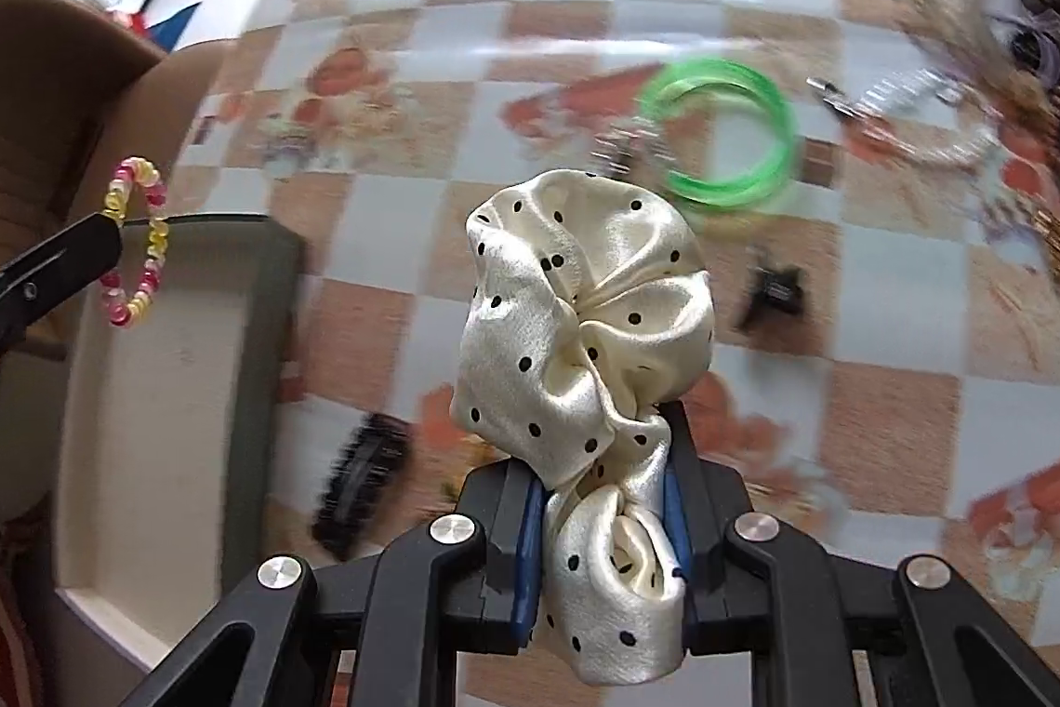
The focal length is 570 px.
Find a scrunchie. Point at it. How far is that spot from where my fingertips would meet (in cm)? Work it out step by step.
Where the fingertips would meet: at (604, 434), depth ≈ 12.9 cm
Scrunchie: at (591, 307), depth ≈ 10.4 cm
Forward = object depth − fingertip depth = 10.4 − 12.9 = -2.5 cm
Right of the fingertips ≈ -0.2 cm
Down from the fingertips ≈ -3.1 cm
Straight-line distance = √(forward² + right² + down²) = √((-2.5)² + (-0.2)² + (-3.1)²) = 4.0 cm
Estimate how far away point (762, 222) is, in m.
0.26
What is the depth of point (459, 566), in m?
0.07
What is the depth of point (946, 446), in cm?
21.0
